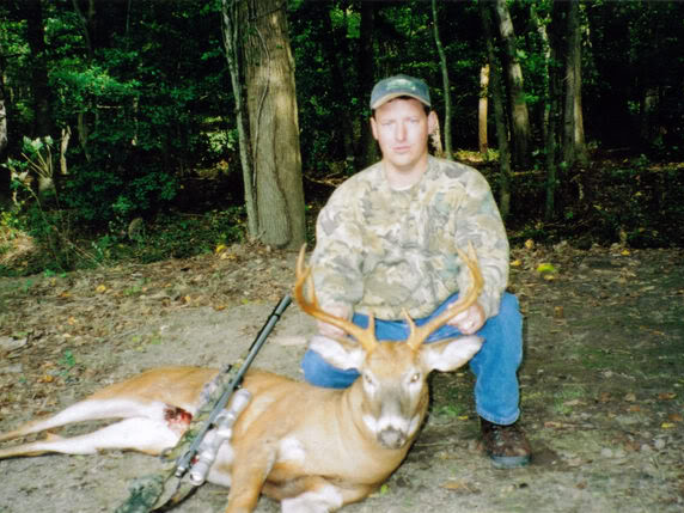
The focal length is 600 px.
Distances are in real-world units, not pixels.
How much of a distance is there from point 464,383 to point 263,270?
3165 mm

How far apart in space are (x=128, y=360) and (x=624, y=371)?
3.80m

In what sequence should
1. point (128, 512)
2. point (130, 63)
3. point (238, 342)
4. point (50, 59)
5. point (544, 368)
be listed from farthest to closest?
1. point (50, 59)
2. point (130, 63)
3. point (238, 342)
4. point (544, 368)
5. point (128, 512)

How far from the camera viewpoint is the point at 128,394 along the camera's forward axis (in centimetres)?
377

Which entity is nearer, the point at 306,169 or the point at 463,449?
the point at 463,449

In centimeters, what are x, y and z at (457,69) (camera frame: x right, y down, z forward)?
(353, -571, 1833)

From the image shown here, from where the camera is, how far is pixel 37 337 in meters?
5.42

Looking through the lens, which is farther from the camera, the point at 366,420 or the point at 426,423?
the point at 426,423

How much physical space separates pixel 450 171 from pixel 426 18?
43.4 feet

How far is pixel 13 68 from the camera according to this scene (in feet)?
46.4

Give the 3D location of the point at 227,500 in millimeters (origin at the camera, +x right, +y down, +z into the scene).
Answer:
(-580, 1241, 3068)

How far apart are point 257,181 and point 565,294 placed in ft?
12.5

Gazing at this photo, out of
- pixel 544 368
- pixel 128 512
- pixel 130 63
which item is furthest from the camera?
pixel 130 63

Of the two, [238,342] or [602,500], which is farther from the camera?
[238,342]

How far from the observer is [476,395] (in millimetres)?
3368

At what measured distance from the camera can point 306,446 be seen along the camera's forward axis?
3.02 meters

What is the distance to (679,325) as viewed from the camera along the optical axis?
16.0ft

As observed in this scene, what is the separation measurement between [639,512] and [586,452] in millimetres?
525

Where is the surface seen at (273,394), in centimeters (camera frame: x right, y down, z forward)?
(-39, 79, 346)

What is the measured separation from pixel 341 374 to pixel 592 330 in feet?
8.25

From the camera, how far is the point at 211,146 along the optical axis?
44.9 ft

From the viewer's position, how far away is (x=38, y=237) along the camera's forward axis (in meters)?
9.86

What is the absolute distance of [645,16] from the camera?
50.2 feet
